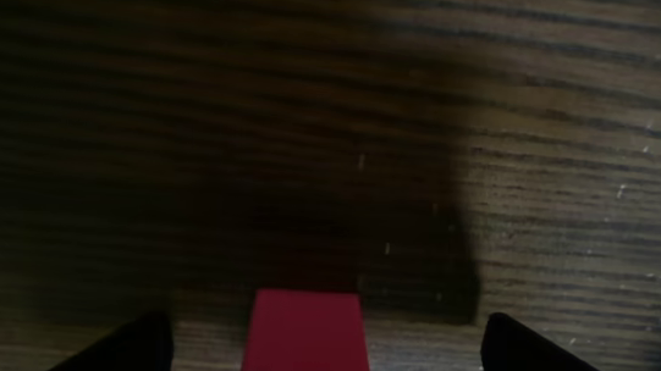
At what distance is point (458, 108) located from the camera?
0.082 meters

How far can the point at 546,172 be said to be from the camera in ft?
0.290

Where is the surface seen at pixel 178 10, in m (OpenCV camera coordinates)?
(-0.029, -0.033, 0.074)

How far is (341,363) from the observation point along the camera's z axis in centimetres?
7.9

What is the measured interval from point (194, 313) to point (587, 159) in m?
0.100

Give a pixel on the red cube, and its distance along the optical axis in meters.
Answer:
(304, 348), 0.081 meters

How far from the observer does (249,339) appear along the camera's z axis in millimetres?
82

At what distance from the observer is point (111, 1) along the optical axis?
0.073 metres

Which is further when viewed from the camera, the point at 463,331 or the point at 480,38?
the point at 463,331

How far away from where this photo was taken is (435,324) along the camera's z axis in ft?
0.342

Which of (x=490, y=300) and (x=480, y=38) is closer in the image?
(x=480, y=38)

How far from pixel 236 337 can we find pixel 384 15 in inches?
3.39

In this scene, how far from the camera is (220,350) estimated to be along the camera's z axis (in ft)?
0.349

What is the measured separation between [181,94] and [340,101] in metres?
0.032

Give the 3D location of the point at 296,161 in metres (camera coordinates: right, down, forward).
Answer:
(-0.007, -0.005, 0.086)

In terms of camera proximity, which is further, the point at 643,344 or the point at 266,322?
the point at 643,344

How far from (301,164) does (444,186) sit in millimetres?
32

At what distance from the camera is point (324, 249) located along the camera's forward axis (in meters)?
0.095
